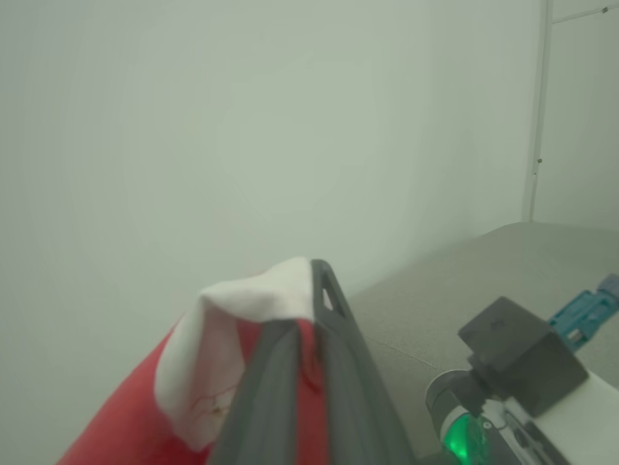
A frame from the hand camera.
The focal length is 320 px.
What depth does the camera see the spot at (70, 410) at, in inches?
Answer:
19.4 inches
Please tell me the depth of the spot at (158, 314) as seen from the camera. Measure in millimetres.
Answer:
562 millimetres
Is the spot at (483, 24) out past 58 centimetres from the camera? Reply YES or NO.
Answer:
YES
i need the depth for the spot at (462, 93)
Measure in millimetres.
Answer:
1008 millimetres
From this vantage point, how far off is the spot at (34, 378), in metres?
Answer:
0.457 metres
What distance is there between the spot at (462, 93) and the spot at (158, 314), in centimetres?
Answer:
106.8 centimetres
